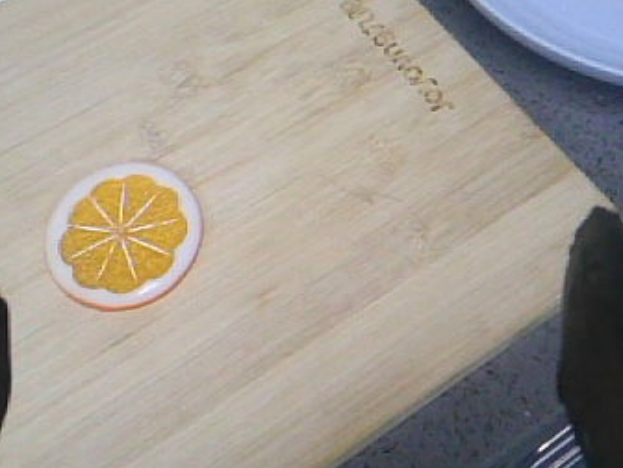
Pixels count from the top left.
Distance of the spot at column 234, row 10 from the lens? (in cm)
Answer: Approximately 38.2 cm.
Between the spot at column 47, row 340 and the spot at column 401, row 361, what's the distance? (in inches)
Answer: Straight line: 4.8 in.
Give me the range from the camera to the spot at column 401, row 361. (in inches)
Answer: Approximately 12.4 in.
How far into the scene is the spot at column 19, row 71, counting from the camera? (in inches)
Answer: I'd estimate 14.6 in.
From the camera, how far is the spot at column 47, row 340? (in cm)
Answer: Looks like 31.9 cm.
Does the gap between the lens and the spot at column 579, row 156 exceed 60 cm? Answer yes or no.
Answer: No
